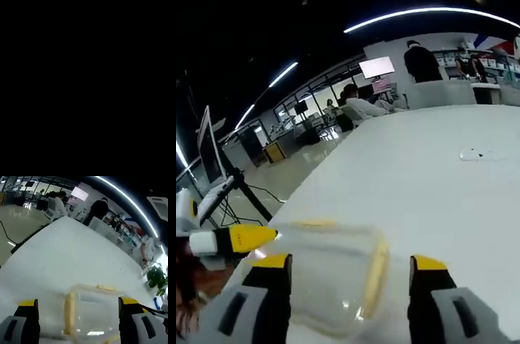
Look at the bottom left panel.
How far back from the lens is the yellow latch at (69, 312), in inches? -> ~5.4 inches
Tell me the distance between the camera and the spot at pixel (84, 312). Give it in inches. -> ~6.1 inches
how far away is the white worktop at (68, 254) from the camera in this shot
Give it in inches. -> ~11.9 inches
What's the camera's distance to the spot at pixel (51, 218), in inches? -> ~60.5 inches
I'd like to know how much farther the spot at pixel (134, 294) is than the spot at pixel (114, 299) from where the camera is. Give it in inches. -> ~4.5 inches
